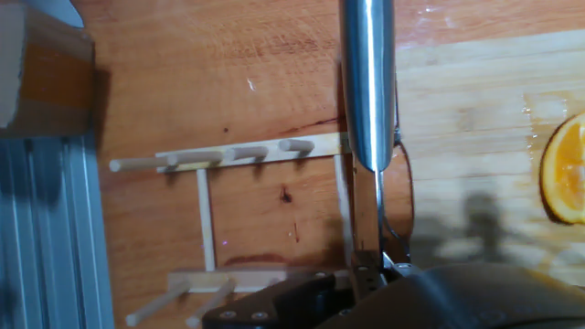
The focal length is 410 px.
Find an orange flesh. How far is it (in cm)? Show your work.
Location: (569, 168)
Endpoints: (569, 128), (569, 206)
Apparent size = 206 - 128 = 78 px
Physical size ~ 5.9 cm
Depth = focal length * physical size / apparent size = 410 * 5.9 / 78 = 31.0 cm
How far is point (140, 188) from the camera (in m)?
0.401
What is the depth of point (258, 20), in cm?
38.1
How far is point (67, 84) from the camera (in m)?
0.373
